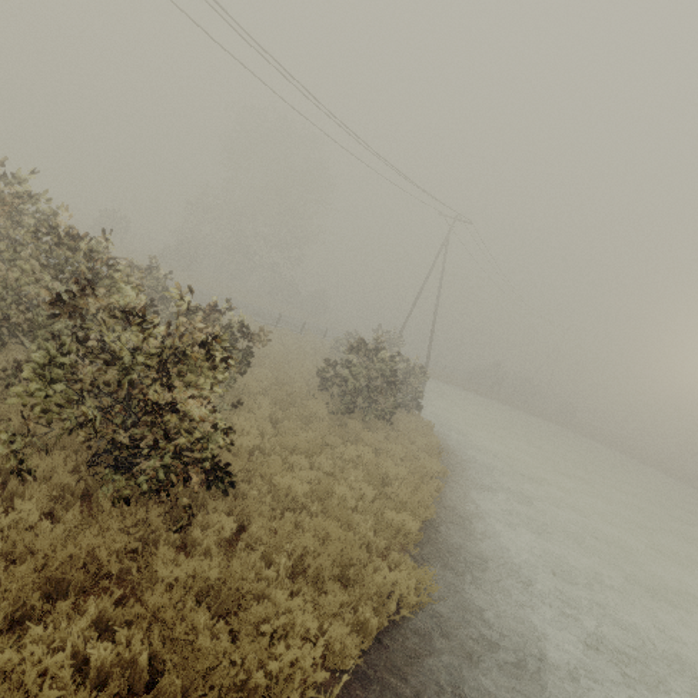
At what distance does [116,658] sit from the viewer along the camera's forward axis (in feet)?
13.5

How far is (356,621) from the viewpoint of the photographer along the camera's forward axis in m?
5.83

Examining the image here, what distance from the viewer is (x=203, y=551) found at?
5961mm

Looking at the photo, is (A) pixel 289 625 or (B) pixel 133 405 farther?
(B) pixel 133 405

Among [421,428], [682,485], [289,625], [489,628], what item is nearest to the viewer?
[289,625]

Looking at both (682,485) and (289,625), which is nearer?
(289,625)

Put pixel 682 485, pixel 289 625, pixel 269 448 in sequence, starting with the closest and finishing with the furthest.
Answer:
pixel 289 625 < pixel 269 448 < pixel 682 485

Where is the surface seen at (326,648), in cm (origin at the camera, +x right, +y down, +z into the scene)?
(-25, 347, 539)

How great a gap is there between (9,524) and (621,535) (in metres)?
18.6

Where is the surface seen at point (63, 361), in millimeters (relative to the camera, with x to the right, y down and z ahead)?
(-3155, 132, 5200)

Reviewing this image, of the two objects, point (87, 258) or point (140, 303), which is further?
point (87, 258)

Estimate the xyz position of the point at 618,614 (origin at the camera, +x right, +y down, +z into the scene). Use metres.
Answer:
(5.90, 5.79, 9.92)

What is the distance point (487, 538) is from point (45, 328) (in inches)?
397

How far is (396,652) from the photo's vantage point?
5.90 metres

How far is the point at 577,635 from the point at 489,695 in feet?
11.3

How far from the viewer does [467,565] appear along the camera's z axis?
29.7ft

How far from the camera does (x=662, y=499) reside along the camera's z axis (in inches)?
1165

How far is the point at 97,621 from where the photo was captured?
14.9ft

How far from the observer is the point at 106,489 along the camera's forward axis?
5.65 metres
